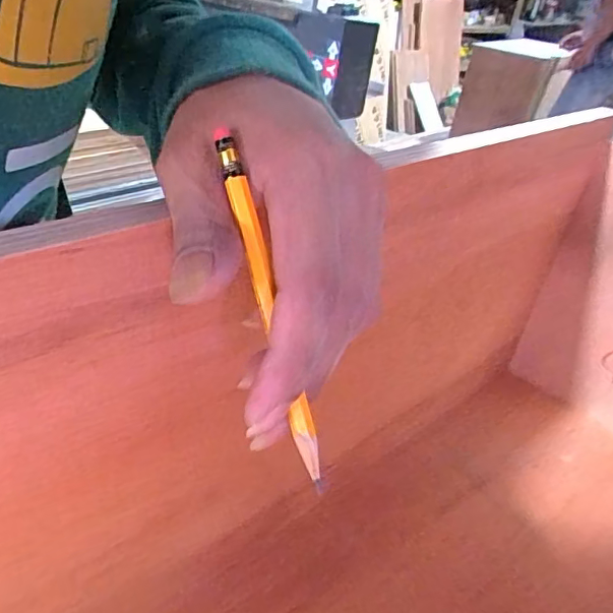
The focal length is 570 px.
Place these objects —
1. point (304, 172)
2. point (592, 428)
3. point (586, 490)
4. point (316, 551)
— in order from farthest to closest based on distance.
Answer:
point (592, 428) → point (586, 490) → point (316, 551) → point (304, 172)

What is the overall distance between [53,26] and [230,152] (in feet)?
0.235

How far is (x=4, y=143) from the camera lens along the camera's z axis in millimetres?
187

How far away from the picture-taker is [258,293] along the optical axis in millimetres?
193

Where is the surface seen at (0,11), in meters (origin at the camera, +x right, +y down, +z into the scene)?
(-0.093, -0.089, 0.164)

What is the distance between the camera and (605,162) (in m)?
0.521

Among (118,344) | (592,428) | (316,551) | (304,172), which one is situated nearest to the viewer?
(304,172)

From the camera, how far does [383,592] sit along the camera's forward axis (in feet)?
1.350

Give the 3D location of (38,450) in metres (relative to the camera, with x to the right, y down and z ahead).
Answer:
(-0.111, 0.060, 0.228)

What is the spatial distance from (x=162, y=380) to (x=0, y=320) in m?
0.089

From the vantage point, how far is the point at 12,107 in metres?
0.181

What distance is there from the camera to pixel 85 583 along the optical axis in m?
0.297

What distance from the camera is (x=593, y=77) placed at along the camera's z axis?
2466 mm

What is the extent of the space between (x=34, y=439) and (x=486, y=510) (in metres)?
0.388

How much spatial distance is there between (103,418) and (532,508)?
400 mm

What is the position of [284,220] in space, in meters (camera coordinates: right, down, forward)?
(-0.007, -0.027, 0.179)

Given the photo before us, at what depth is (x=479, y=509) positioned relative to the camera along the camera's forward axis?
0.488 meters

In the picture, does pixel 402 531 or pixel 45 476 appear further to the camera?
pixel 402 531

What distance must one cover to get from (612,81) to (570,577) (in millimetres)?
2572

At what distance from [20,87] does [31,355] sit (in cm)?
9.3

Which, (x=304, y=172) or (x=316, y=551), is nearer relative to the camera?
(x=304, y=172)

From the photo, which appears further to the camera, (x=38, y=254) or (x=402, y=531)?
(x=402, y=531)

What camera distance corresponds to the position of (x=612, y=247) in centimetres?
55.0
